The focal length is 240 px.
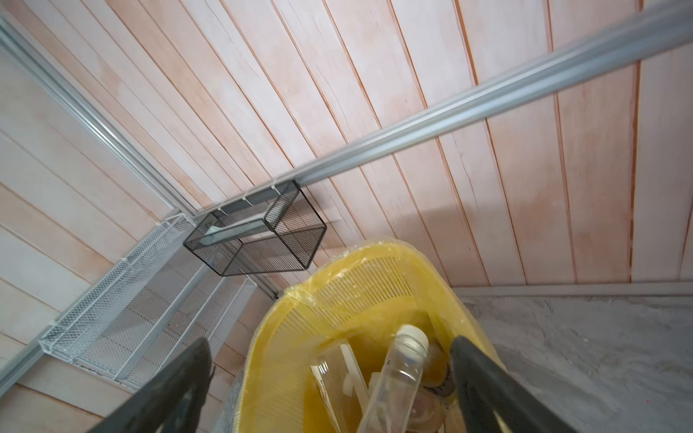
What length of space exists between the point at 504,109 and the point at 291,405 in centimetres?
44.8

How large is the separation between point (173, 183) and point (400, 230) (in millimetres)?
667

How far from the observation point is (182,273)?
2.276ft

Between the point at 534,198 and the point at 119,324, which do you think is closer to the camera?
the point at 534,198

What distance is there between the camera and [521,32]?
26.9 cm

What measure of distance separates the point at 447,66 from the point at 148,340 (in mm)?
825

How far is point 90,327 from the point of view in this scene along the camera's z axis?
1.703 ft

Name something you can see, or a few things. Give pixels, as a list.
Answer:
- clear white-capped plastic bottle (401, 371)

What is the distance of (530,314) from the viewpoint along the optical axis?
43.4 centimetres

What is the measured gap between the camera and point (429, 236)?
51.7 cm

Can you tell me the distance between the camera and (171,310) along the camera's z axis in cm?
64.7

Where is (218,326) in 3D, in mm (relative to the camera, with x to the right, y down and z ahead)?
(-336, 311, 716)

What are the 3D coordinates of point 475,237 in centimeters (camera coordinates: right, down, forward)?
(28.2, 4.5, 47.7)

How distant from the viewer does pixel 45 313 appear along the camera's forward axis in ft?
1.673

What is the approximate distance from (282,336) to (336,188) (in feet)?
0.994

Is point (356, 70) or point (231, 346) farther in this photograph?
point (231, 346)

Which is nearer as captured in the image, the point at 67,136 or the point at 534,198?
the point at 534,198

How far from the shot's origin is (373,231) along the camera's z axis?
0.576m
